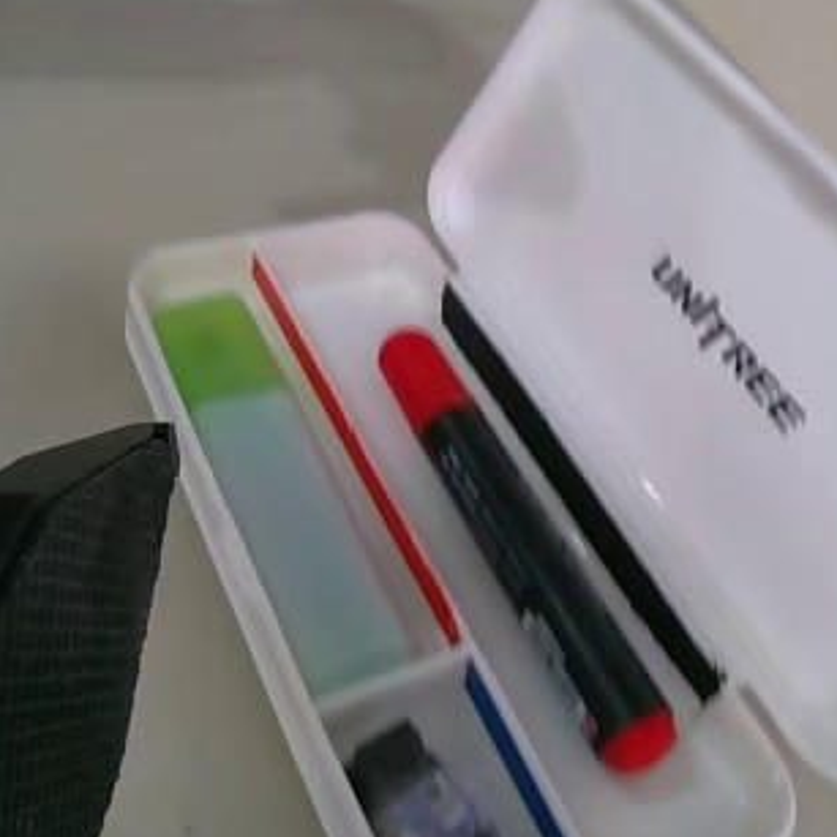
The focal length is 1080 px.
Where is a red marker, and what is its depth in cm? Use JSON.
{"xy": [617, 702], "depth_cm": 21.4}
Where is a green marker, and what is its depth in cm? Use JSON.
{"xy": [331, 606], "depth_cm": 23.0}
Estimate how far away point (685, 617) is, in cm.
23.2
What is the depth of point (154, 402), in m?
0.261
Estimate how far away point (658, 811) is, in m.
0.215
